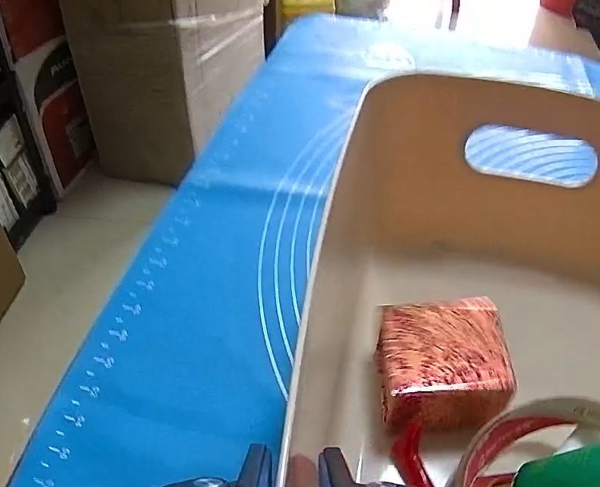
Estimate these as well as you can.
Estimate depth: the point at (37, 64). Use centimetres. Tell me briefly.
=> 94 cm or so.
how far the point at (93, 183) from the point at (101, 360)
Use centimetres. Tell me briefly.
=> Roughly 94 cm in a straight line.
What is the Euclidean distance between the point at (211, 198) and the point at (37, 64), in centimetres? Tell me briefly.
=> Around 76 cm.
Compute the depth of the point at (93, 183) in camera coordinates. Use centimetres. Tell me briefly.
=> Looks like 115 cm.
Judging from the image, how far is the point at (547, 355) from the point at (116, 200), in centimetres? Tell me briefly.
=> 97 cm or so.
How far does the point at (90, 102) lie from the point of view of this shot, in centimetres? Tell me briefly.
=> About 104 cm from the camera.
